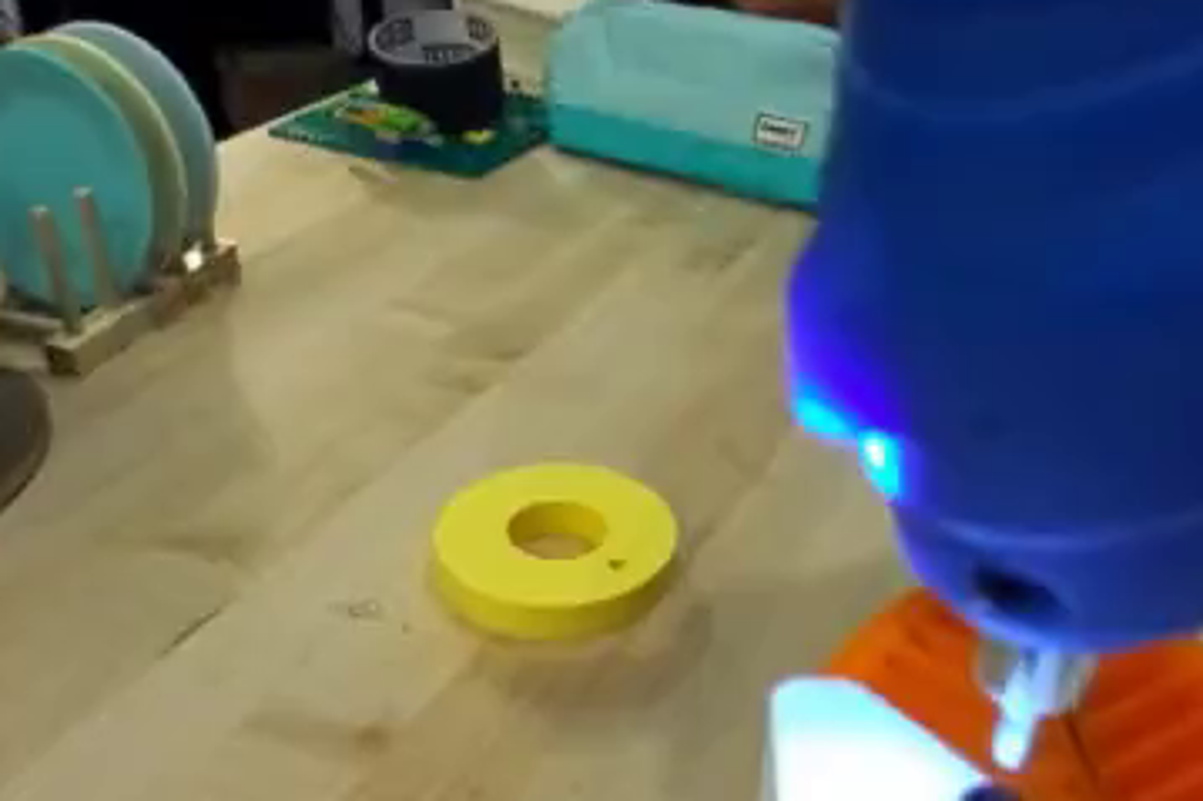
**Question:** Would the black tape roll located at [437, 48] go between two walls 60 millimeters apart? Yes or no?
**Answer:** No

**Question:** Could you estimate how far the black tape roll located at [437, 48] is from the camera? Answer in mm. No need to be exact.
**Answer:** 813

